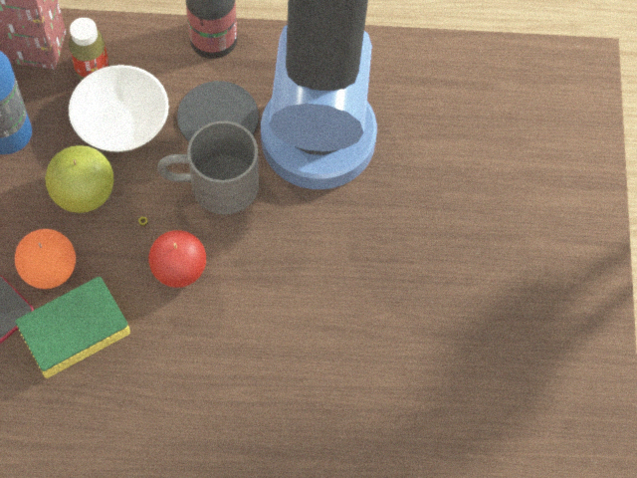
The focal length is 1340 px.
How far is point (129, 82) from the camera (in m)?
1.620
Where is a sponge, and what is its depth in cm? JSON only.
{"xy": [73, 327], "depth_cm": 147.1}
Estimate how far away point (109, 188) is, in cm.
153.3
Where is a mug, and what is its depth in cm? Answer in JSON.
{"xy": [219, 161], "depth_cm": 159.0}
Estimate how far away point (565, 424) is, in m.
1.469
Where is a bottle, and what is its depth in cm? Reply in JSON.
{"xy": [87, 48], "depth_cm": 157.2}
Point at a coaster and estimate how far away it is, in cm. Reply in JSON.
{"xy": [216, 108], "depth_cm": 162.1}
